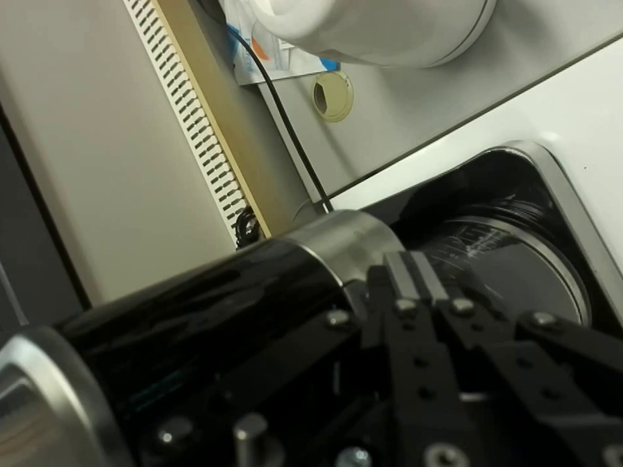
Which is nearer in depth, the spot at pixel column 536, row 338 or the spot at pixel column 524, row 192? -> That would be the spot at pixel column 536, row 338.
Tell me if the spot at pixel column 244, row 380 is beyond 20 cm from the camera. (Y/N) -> N
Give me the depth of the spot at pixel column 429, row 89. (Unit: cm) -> 56.3 cm from the camera.
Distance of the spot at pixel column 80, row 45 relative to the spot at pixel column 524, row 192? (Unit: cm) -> About 54.2 cm, straight-line.
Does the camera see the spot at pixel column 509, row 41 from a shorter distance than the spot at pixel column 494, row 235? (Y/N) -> N
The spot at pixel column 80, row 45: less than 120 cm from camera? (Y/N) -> Y
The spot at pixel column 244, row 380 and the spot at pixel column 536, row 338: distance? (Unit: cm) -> Approximately 7.1 cm.
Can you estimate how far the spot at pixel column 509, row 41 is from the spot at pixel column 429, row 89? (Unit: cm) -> ~10.0 cm
